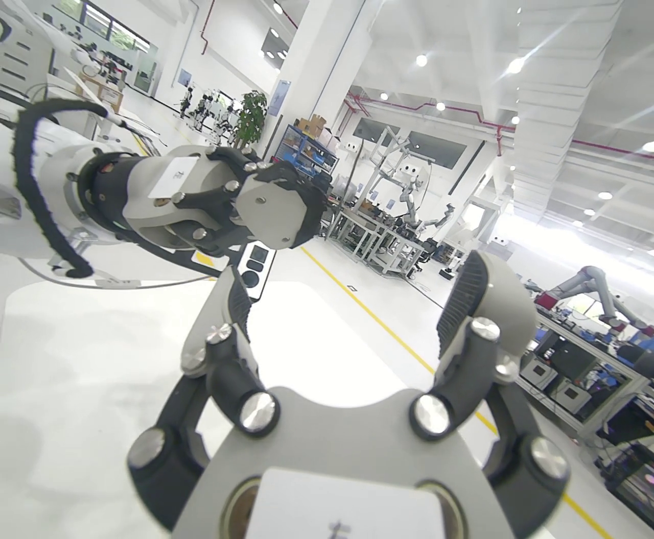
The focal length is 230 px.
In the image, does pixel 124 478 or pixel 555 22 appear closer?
pixel 124 478

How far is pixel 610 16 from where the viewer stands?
7.940 feet

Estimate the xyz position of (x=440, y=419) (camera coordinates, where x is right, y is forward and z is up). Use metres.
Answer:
(0.022, 0.053, -0.039)

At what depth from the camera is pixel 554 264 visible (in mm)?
5244

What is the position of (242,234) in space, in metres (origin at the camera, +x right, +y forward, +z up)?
(-0.069, 0.150, 0.012)

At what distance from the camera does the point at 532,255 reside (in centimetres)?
545.7

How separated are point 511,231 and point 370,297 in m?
5.07

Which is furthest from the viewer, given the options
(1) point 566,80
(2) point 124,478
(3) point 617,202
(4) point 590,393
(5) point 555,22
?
(3) point 617,202

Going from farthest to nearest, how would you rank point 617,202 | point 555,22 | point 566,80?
point 617,202, point 566,80, point 555,22

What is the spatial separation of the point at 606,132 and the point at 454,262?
12.007 ft

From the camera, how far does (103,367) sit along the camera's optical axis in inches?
11.46

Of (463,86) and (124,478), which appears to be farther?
(463,86)

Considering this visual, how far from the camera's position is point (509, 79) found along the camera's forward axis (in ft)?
12.88

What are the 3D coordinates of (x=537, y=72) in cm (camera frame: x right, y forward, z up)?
(281.0, 335.8, 265.7)

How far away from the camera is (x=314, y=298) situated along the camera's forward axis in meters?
0.75

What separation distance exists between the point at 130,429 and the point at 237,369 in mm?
322

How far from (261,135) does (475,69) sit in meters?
4.46

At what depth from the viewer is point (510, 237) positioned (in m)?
5.91

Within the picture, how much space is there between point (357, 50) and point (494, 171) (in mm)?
4446

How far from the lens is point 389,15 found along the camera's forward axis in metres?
4.45

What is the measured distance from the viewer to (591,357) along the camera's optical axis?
243.3 cm

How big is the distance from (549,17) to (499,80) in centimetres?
127.6

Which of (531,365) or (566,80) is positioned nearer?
(531,365)
